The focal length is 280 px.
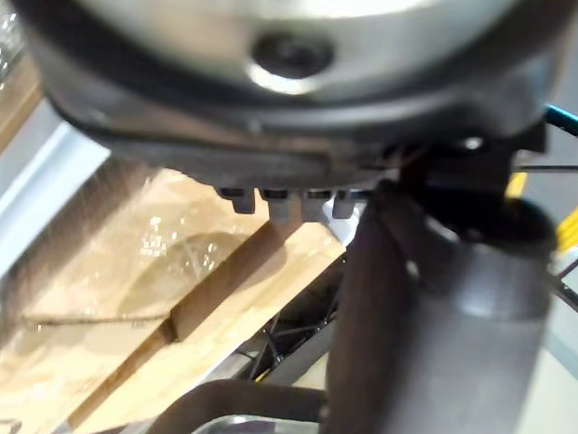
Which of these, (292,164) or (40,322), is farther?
(40,322)

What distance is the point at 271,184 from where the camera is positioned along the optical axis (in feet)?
0.270

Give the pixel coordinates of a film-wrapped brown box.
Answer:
(129,272)

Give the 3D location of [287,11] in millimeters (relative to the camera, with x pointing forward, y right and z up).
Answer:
(43, 0, 30)

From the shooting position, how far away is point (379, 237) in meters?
0.055

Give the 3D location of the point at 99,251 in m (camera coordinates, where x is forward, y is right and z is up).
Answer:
(0.239, -0.160, -0.030)

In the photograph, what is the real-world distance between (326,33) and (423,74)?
17 millimetres

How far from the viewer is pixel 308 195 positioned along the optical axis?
108mm

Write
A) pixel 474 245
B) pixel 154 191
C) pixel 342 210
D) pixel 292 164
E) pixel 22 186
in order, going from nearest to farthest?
pixel 474 245
pixel 292 164
pixel 342 210
pixel 22 186
pixel 154 191

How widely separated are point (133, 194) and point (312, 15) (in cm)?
21.6

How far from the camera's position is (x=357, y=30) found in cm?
4.4

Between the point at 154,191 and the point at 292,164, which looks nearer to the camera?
the point at 292,164

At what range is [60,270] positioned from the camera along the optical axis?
23.2 cm

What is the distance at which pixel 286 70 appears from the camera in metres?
0.049

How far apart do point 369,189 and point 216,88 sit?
5.3 cm

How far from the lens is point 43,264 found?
0.745 feet

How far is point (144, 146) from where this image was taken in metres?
0.061

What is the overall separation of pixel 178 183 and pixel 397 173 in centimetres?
20.4
